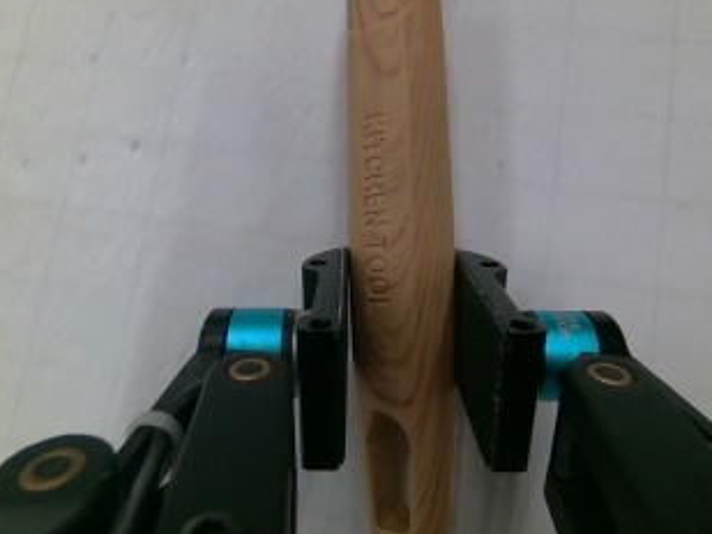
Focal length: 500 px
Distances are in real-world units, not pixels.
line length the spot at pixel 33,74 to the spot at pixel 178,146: 49 mm
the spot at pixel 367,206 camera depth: 92 mm
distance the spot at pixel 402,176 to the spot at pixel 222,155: 56 mm
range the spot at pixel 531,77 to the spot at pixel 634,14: 29 mm
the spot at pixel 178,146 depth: 127 mm
